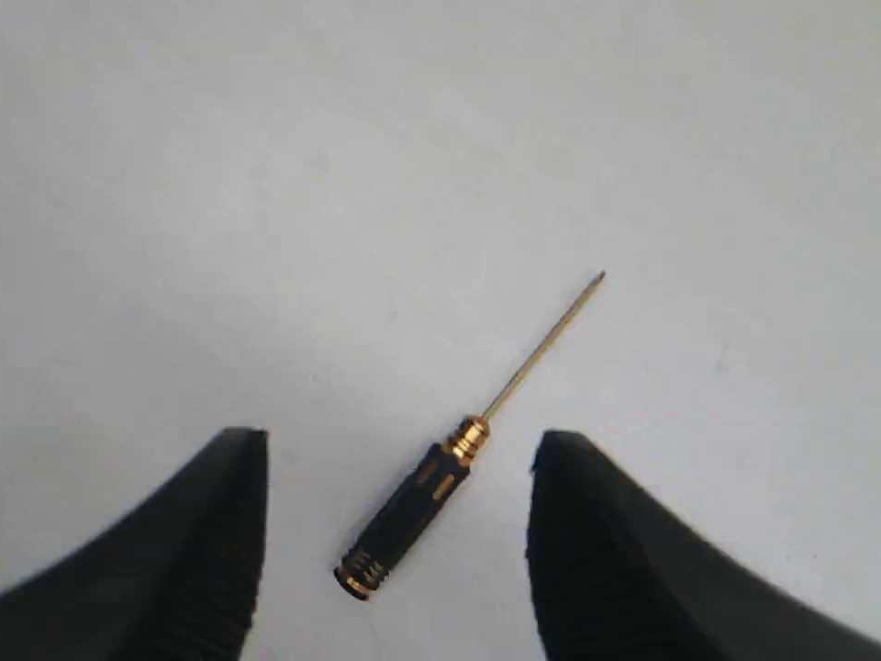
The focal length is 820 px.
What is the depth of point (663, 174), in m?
0.372
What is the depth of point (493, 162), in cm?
37.9
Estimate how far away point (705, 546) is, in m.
0.085
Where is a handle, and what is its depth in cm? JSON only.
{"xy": [410, 514], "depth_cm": 33.7}
